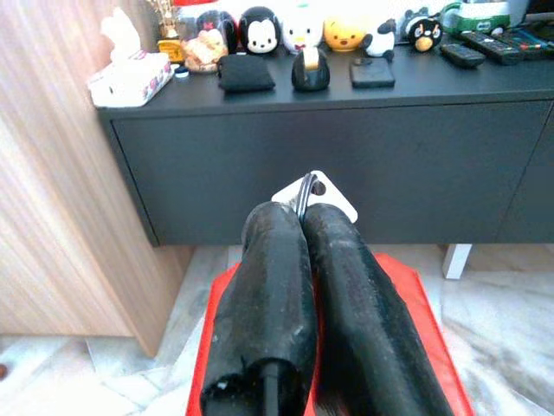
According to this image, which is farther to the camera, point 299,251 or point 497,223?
point 497,223

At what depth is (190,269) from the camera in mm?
1047

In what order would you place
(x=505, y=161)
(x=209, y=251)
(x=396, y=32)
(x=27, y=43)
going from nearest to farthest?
1. (x=27, y=43)
2. (x=505, y=161)
3. (x=396, y=32)
4. (x=209, y=251)

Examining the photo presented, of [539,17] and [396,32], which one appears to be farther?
[396,32]

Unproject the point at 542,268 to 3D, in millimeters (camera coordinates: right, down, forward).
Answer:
(714, 177, 947)

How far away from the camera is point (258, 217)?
0.271 feet

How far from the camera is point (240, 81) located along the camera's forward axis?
66.0 centimetres

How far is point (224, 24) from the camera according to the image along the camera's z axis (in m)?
0.783

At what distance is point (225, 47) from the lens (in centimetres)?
79.0

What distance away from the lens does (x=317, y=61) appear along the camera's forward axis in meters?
0.620

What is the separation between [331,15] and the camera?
82.3 centimetres

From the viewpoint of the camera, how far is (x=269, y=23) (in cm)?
81.4

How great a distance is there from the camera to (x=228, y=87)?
0.658 meters

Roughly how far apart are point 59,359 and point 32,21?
2.465 ft

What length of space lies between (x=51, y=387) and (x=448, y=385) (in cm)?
86.1

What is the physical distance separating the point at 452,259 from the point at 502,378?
10.92 inches

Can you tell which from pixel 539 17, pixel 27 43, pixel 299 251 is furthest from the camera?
pixel 539 17

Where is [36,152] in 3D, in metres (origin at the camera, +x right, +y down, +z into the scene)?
(-0.353, -0.073, 0.514)

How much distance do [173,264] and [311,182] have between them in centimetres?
90.7

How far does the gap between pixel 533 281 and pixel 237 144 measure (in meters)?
0.848

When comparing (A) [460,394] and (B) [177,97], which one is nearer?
(A) [460,394]

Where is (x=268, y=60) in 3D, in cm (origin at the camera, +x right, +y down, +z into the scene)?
(-2.0, -33.2, 82.0)

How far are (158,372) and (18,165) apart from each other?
21.40 inches
